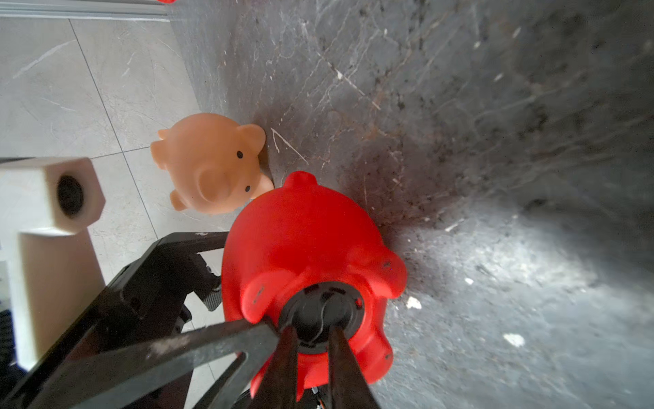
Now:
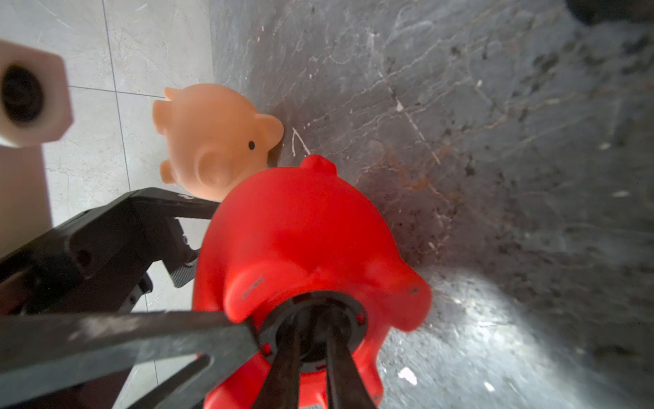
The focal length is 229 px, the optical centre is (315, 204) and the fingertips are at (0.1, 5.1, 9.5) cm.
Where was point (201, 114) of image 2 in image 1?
[190, 141]
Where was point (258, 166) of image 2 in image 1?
[251, 171]
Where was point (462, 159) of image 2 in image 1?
[393, 98]
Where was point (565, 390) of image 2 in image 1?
[516, 255]
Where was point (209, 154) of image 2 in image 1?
[205, 173]
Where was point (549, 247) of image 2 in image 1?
[470, 142]
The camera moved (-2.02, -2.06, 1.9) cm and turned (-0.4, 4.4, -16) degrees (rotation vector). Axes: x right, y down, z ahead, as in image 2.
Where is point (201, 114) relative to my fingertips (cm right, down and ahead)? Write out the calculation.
In image 1: (190, 141)
Lens distortion: small, but non-square pixels can throw off triangulation
Estimated depth: about 19.4 cm
Right of the camera: about -9.6 cm
Down from the camera: about -7.2 cm
Offset = (right, down, depth) - fingertips = (-9.6, -7.2, 19.4) - (0.1, 5.1, 9.5) = (-9.7, -12.3, 9.9) cm
Between the fingers? no
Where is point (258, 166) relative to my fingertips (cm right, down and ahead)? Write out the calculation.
In image 1: (251, 171)
Lens distortion: small
Without the rotation = (251, 171) rotated by (0.4, -4.4, 16) degrees = (244, 149)
Disparity in y = 149 - 166 = -17 px
Pixels from centre = 149 - 204 = -55 px
Depth = (focal length * move down - pixels from centre * move ahead) / disparity = (229 * (-2.06) - (-55) * 1.9) / (-17) = (-471.74 - (-104.5)) / (-17) = -367.24 / (-17) = 21.6 cm
Right of the camera: about -5.3 cm
Down from the camera: about -3.4 cm
Offset = (right, down, depth) - fingertips = (-5.3, -3.4, 21.6) - (0.1, 5.1, 9.5) = (-5.4, -8.5, 12.1) cm
Between the fingers? no
